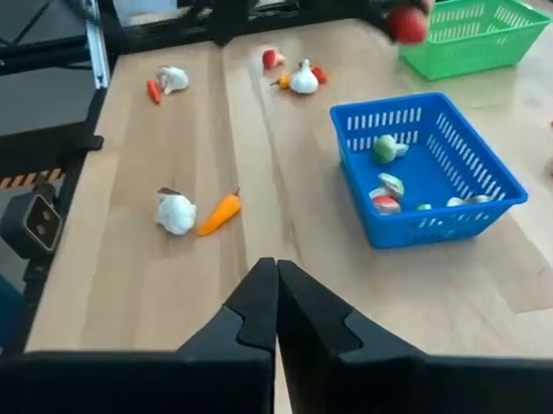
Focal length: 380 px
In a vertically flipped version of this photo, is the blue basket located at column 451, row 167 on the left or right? right
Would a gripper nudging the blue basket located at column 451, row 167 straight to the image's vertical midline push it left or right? left
